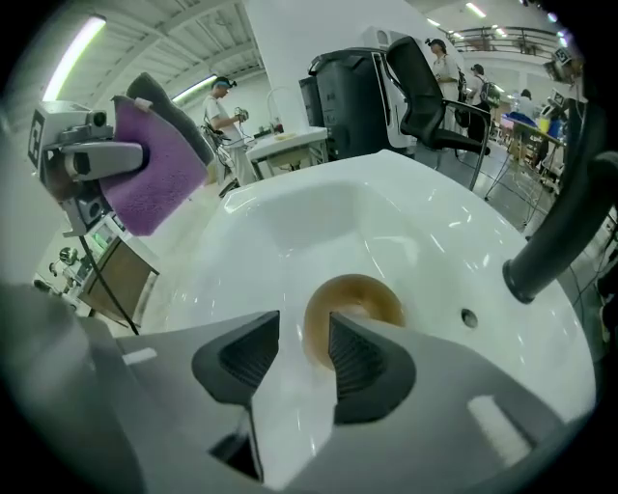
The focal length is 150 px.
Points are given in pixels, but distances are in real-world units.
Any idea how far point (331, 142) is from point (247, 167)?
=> Around 106.2 cm
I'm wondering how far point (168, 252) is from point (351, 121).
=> Around 280.3 cm
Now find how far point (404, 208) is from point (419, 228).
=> Around 3.4 cm
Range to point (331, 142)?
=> Around 112.0 cm
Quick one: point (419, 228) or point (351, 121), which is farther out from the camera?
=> Point (351, 121)
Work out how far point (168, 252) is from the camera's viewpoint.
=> Around 177.6 cm
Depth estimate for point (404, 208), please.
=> Around 17.0 cm
